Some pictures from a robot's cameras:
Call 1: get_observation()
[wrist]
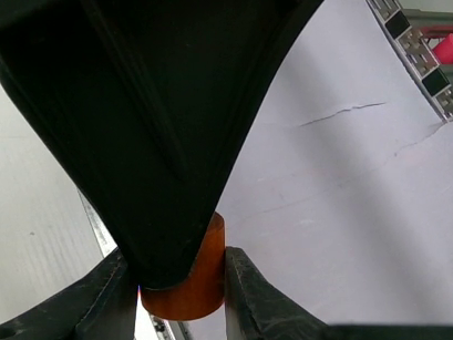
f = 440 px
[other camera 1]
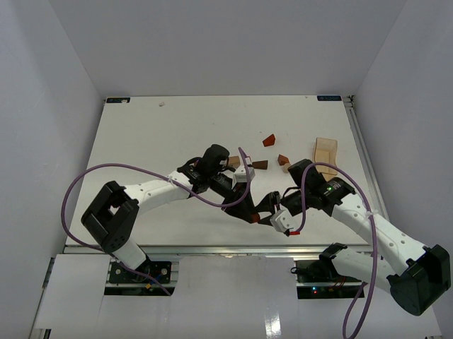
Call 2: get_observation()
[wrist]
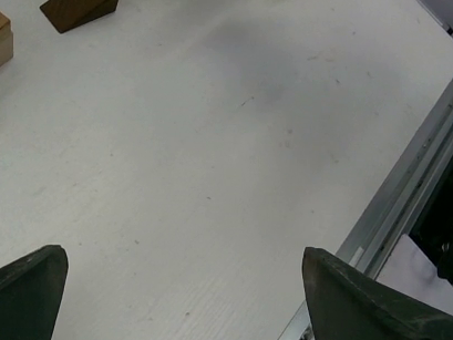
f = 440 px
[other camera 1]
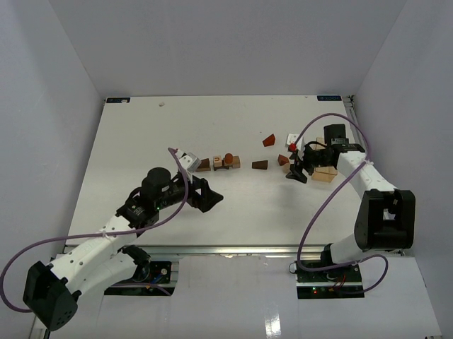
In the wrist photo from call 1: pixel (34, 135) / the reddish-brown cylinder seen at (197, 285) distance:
24.1 cm.
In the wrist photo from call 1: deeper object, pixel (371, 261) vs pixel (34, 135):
Pixel (371, 261).
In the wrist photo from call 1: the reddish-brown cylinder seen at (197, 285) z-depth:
13.2 cm.
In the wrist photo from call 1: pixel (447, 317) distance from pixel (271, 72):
44.7 cm.
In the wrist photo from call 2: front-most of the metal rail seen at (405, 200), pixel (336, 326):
Pixel (336, 326).
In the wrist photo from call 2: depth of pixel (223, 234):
35.5 cm.
